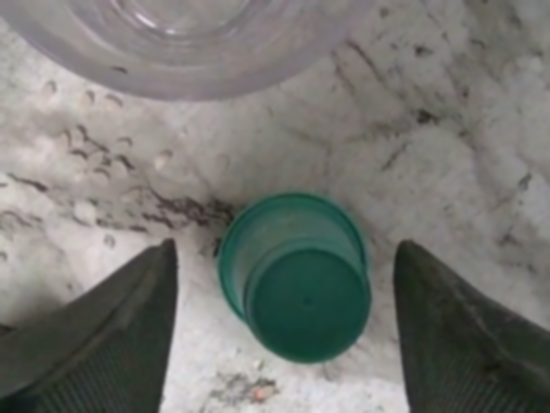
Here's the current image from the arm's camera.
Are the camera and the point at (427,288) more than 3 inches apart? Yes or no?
Yes.
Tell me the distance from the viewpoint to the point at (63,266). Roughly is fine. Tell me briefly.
7 inches, roughly.
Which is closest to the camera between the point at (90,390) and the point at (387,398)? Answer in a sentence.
The point at (90,390) is closest.
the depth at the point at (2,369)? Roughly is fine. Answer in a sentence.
The point at (2,369) sits about 3 inches away.
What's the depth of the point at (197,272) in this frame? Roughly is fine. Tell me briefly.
About 7 inches from the camera.
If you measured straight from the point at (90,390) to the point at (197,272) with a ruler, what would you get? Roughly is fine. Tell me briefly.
Estimated: 3 inches.
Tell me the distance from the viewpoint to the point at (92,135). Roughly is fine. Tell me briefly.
Maybe 6 inches.
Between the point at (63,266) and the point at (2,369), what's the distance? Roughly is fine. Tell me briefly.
About 3 inches apart.
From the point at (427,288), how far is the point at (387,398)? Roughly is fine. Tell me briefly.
Roughly 3 inches in a straight line.
